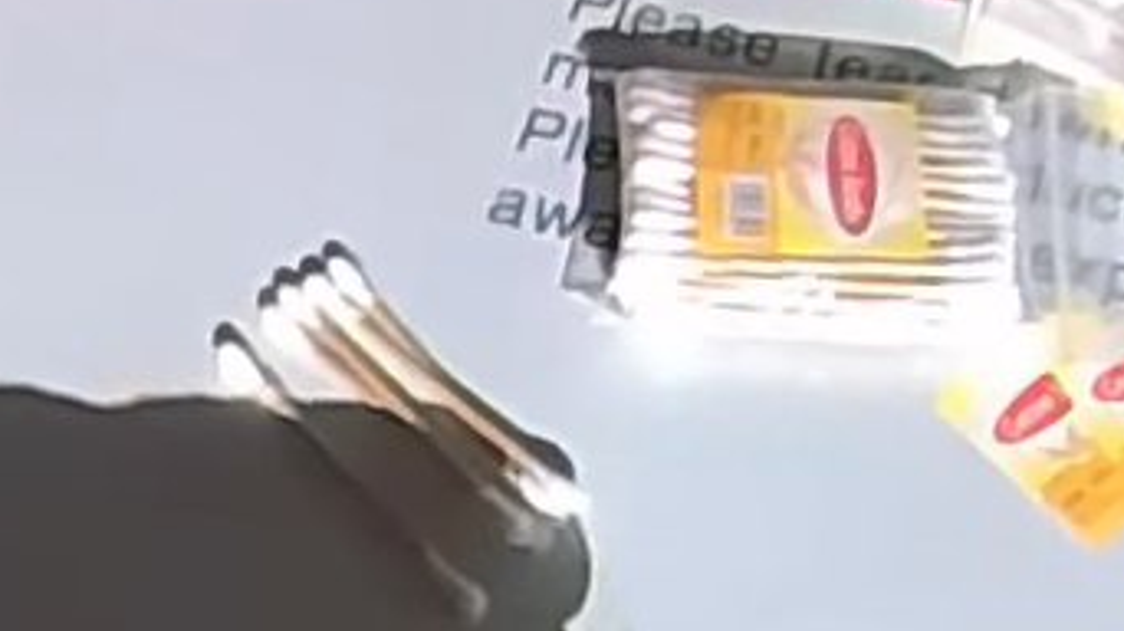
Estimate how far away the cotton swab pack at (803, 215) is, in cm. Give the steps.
Edge pixels: (588, 251), (1018, 270)
Actual size ≈ 8.4 cm
Apparent size = √((1018 − 588)² + (270 − 251)²) = 430 px
Focal length ≈ 2050 px
Distance = focal length × actual size ÷ apparent size = 2050 × 8.4 ÷ 430 = 40.0 cm
